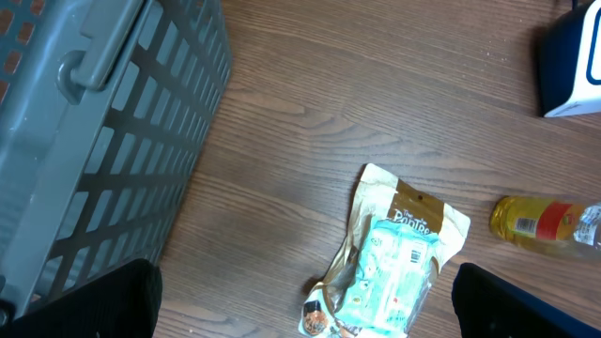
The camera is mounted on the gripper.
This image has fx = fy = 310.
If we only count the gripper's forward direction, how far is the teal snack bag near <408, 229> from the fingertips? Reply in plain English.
Counting only the direction the gripper points, the teal snack bag near <408, 229> is ahead of the jaw tips by 21.3 centimeters.
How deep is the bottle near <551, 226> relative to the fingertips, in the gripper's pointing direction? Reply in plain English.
The bottle near <551, 226> lies ahead of the gripper tips, along the gripper axis, by 18.2 centimeters.
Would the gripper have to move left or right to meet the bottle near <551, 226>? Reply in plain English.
The bottle near <551, 226> lies to the gripper's right.
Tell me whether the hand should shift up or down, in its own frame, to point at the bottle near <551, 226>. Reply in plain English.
In the gripper's own frame, pointing straight at the bottle near <551, 226> requires the gripper to move down.
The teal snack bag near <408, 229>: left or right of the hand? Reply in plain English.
In the photo, the teal snack bag near <408, 229> is found to the right of the gripper.
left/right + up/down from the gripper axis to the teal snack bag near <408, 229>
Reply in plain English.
The in-plane displacement from the gripper axis to the teal snack bag near <408, 229> amounts to 12.2 centimeters to the right and 14.3 centimeters down.
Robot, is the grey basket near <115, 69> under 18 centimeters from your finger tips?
yes
